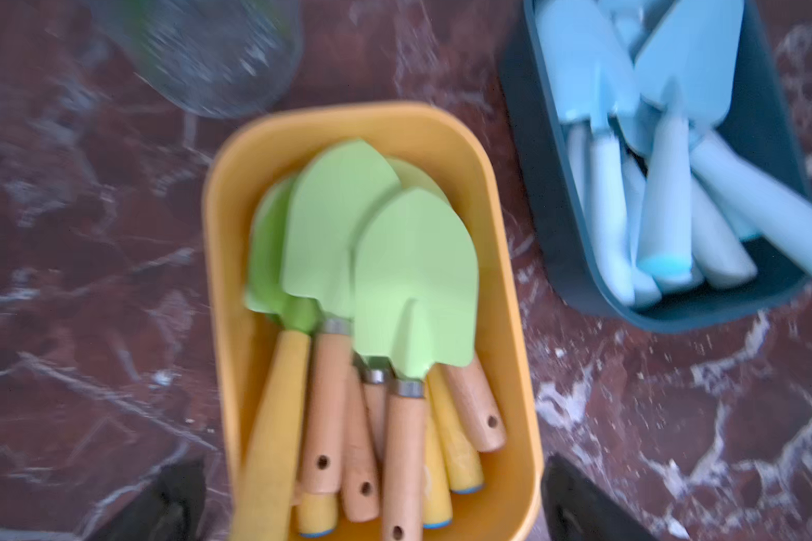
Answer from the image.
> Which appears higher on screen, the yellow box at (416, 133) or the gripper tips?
The yellow box at (416, 133)
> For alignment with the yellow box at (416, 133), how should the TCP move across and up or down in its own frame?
Right 1.1 inches / up 2.6 inches
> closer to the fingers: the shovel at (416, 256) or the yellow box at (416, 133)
The shovel
